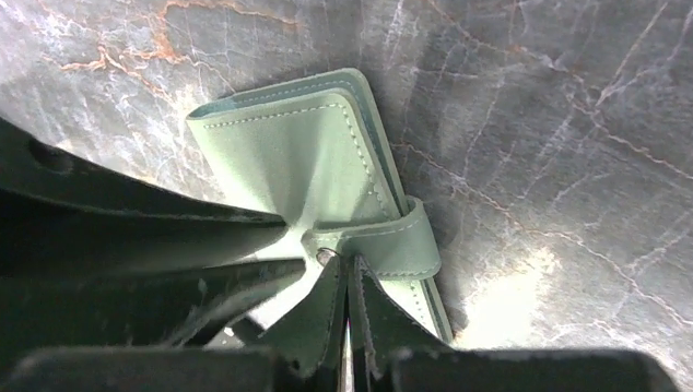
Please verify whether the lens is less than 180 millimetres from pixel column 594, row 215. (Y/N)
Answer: Y
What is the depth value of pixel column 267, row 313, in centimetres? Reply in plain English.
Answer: Looking through the camera, pixel column 267, row 313 is about 24.2 centimetres away.
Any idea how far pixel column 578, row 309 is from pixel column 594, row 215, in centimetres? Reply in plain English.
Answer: The Euclidean distance from pixel column 578, row 309 to pixel column 594, row 215 measures 3.2 centimetres.
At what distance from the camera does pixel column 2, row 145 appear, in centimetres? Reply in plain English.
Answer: In this image, the depth of pixel column 2, row 145 is roughly 8.4 centimetres.
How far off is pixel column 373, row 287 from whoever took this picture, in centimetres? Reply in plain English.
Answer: From where the picture was taken, pixel column 373, row 287 is about 11.1 centimetres away.
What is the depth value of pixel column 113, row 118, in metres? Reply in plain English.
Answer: Relative to the camera, pixel column 113, row 118 sits at a depth of 0.231 metres.
